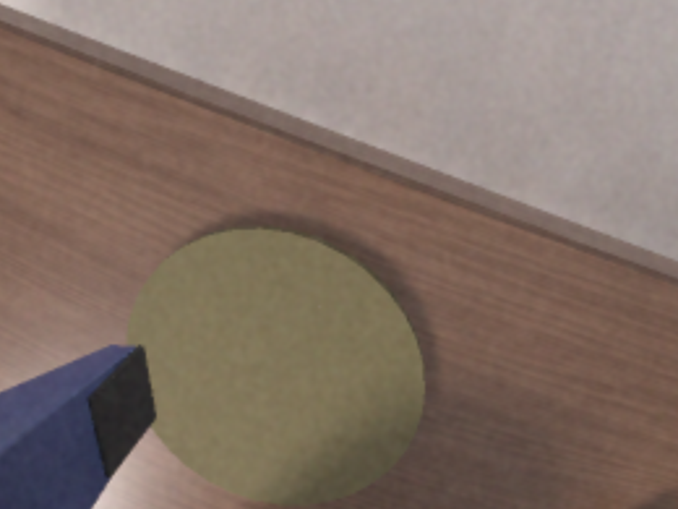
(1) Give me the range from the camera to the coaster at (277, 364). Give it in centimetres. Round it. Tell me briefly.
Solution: Measured from the camera, the coaster at (277, 364) is 23 cm away.
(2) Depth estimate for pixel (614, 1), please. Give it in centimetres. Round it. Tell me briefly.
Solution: From the lens, pixel (614, 1) is about 76 cm away.
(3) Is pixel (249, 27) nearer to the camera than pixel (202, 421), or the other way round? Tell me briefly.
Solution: Between pixel (202, 421) and pixel (249, 27), the one closer to the camera is pixel (202, 421).
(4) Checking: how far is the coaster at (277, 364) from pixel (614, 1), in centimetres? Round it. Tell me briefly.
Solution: The vector from the coaster at (277, 364) to pixel (614, 1) has a length of 70 cm.
